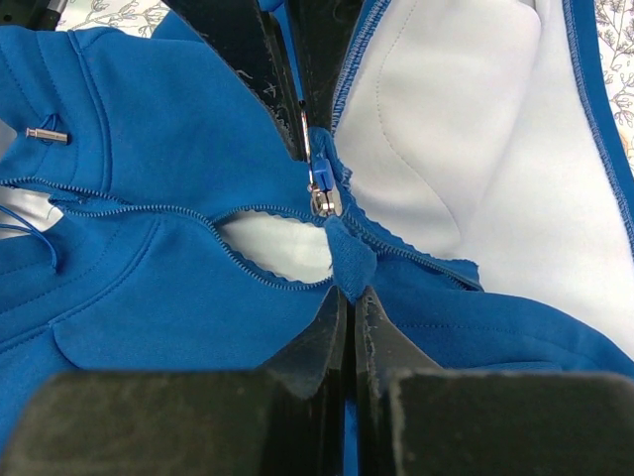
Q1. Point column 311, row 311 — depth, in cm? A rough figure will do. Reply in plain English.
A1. Along the camera's viewing axis, point column 311, row 311 is 29 cm out.

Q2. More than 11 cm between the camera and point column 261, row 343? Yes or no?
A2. Yes.

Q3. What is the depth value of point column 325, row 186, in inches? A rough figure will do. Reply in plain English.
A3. The camera is separated from point column 325, row 186 by 6 in.

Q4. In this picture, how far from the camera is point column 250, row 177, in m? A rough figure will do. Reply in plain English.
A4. The estimated depth of point column 250, row 177 from the camera is 0.32 m.

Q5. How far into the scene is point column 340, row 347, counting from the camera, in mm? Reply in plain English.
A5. Point column 340, row 347 has a depth from the camera of 92 mm.

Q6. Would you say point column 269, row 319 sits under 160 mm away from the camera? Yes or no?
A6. No.

